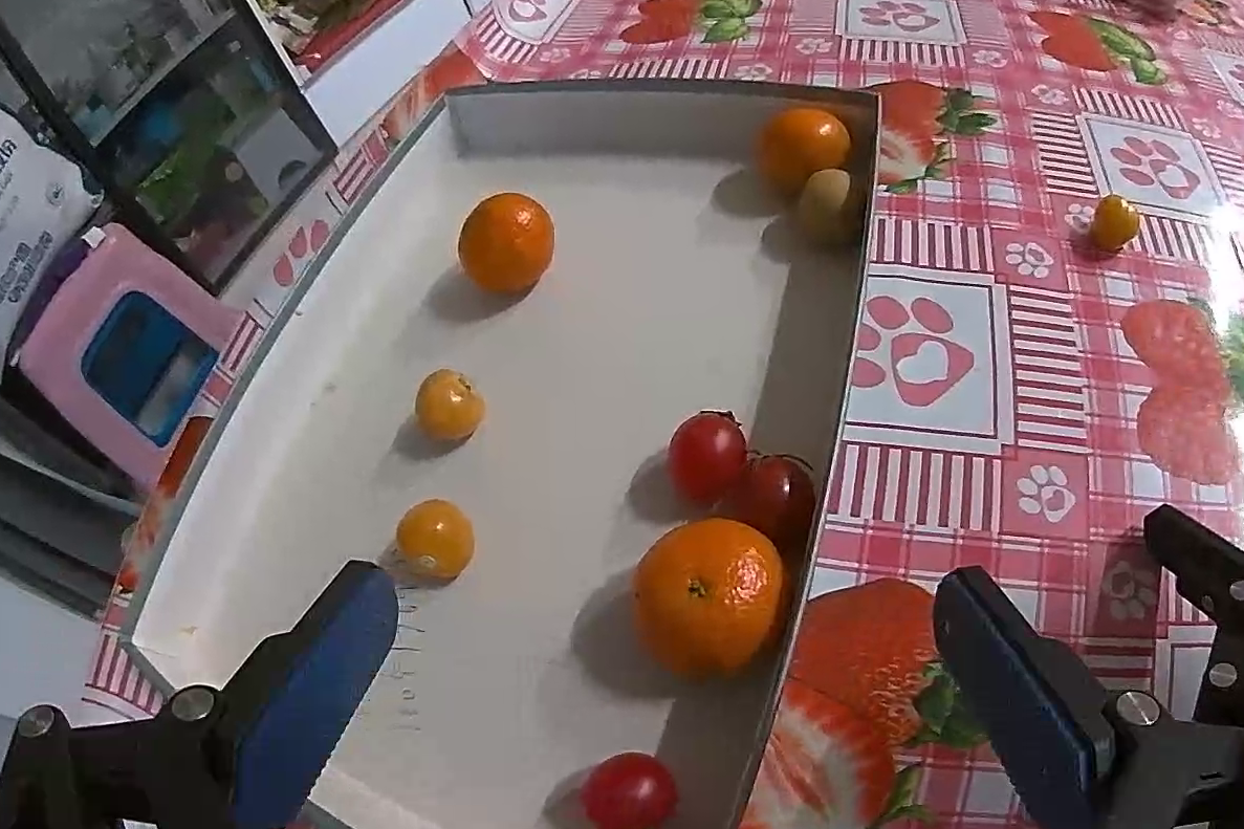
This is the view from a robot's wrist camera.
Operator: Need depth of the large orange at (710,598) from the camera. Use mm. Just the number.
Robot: 141
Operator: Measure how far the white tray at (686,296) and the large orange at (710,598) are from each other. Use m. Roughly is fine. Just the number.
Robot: 0.12
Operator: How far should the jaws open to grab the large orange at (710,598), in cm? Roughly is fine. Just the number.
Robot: 4
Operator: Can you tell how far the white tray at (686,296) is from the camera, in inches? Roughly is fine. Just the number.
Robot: 9
